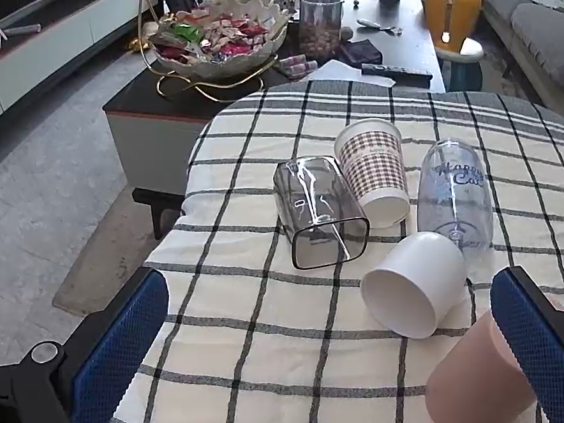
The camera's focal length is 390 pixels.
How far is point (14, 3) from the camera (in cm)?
131.7
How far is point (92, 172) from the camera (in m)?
1.168
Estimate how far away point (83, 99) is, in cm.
156.0
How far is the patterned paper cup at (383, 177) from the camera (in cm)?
40.1
